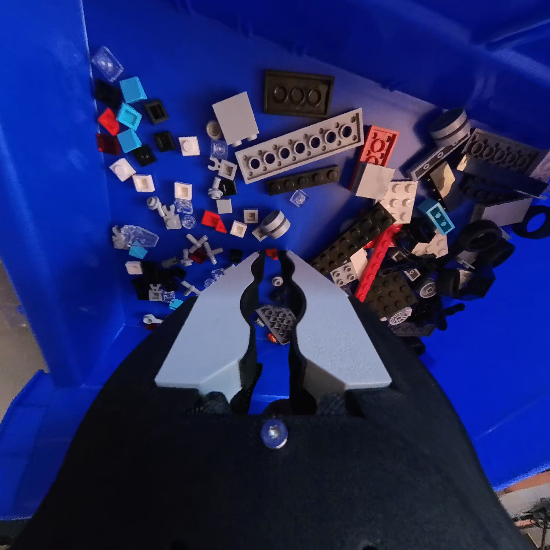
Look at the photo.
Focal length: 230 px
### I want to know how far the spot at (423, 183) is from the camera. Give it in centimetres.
14.0 centimetres.

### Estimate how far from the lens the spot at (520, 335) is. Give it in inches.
6.0 inches.

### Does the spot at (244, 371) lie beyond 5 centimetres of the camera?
Yes.

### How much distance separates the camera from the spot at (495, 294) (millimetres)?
169 millimetres.

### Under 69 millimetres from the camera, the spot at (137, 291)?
No.

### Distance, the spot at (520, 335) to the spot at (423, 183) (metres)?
0.121 metres.

